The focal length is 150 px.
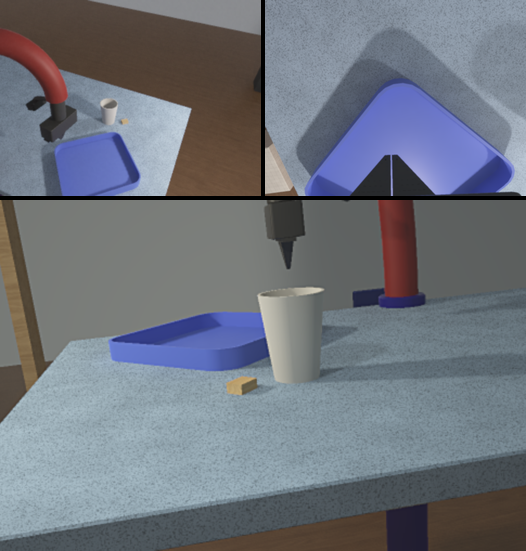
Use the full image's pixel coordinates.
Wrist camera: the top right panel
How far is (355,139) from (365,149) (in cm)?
2.4

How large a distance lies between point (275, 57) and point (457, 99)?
25.4 cm

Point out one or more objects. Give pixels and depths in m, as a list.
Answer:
- tray [415,143]: 0.241 m

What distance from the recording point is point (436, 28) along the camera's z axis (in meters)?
0.19

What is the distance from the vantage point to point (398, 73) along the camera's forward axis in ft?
0.67

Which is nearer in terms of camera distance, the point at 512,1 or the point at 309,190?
the point at 512,1

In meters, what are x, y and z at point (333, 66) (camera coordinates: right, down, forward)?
(-0.082, -0.042, 0.198)

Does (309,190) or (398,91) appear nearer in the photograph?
(398,91)

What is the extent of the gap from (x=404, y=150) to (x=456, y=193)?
5.61 inches

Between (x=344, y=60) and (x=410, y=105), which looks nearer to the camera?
(x=344, y=60)

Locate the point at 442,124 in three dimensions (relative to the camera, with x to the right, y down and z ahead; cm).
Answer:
(7.3, 4.2, 23.2)

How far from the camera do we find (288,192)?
1.36 m

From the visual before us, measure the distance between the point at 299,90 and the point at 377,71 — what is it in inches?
4.35

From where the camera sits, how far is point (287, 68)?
19.7cm

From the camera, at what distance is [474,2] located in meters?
0.18

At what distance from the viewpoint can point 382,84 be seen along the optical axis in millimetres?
209

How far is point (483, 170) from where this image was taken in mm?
267

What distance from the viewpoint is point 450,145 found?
0.807ft
